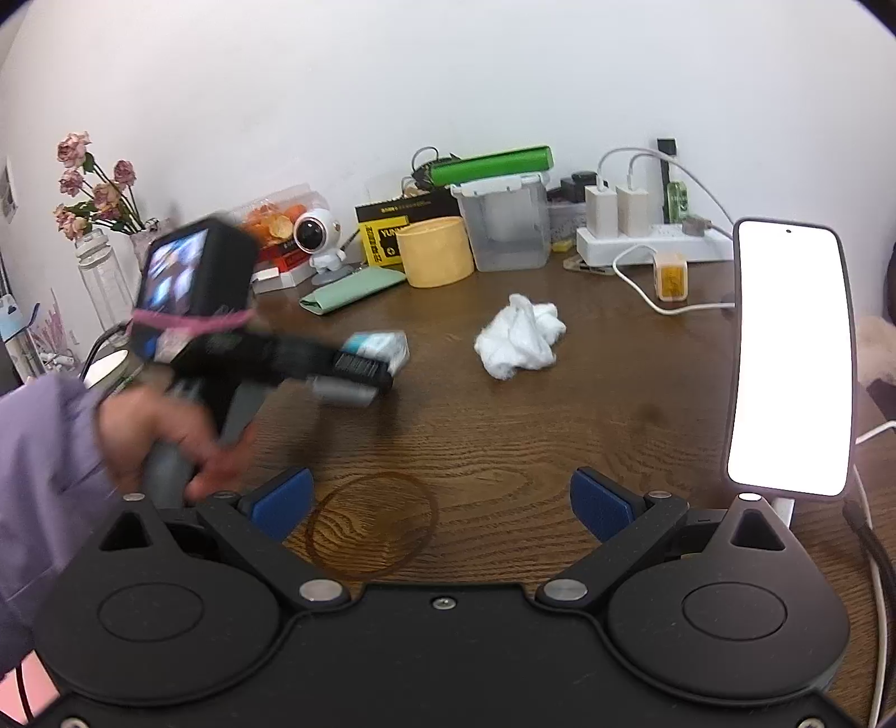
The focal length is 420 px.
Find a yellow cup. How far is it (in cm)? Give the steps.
Location: (437, 256)
Endpoints: (402, 260), (468, 244)
Span in pixels = √((468 - 402)² + (260 - 244)²) = 68 px
Real span ≈ 8.8 cm
Depth = focal length × real span / span in pixels = 420 × 8.8 / 68 = 54.4 cm
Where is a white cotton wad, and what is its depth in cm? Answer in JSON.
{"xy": [518, 340], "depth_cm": 29.5}
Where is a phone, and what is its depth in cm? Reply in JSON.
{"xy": [791, 435], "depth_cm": 13.8}
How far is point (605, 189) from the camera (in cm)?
41.1
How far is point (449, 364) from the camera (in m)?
0.341
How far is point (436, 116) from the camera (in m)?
0.579
